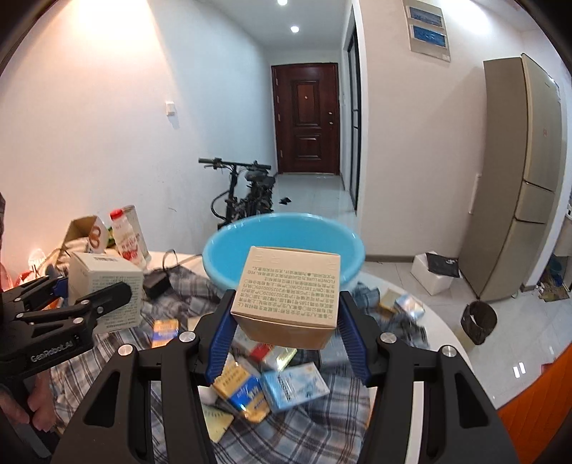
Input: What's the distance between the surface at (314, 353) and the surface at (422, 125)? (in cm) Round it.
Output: approximately 147 centimetres
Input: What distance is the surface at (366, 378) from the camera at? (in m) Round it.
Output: approximately 0.06 metres
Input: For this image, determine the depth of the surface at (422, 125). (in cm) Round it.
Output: approximately 108 centimetres
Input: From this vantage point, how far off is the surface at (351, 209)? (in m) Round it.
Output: approximately 2.63 metres
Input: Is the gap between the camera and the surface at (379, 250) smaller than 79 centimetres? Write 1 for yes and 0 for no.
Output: 0
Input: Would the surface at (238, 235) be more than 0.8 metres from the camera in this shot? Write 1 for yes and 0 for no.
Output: 0
